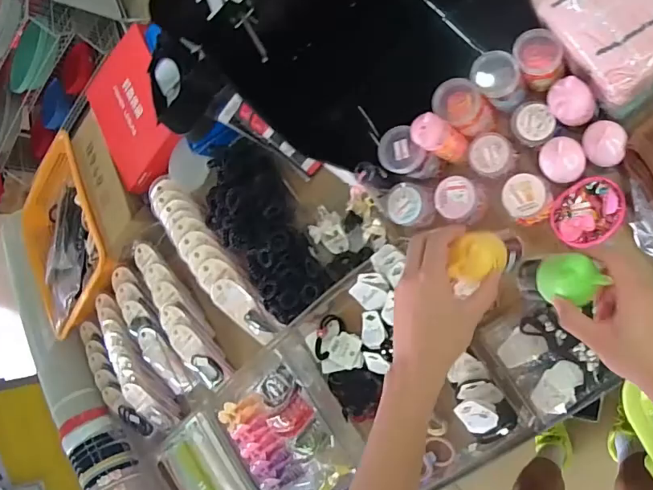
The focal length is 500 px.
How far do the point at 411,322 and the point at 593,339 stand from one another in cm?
16.1

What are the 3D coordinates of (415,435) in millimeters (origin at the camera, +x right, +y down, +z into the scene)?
(69, 159, 390)

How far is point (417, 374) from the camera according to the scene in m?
0.40

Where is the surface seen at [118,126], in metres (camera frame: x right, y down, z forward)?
(-0.426, -0.228, 0.897)

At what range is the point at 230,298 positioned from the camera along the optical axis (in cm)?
77.1

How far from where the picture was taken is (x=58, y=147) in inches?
40.77

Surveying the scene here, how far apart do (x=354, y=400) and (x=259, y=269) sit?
0.769 feet

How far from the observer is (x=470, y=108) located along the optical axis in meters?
0.56

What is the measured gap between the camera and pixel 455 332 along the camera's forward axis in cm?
42.0

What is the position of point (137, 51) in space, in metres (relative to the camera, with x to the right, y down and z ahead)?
(-0.402, -0.370, 0.882)

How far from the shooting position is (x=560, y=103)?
479mm

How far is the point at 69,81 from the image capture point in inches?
93.65

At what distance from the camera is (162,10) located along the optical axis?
0.65 meters

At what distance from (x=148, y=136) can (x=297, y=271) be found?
409 millimetres

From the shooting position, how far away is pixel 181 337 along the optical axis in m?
0.85
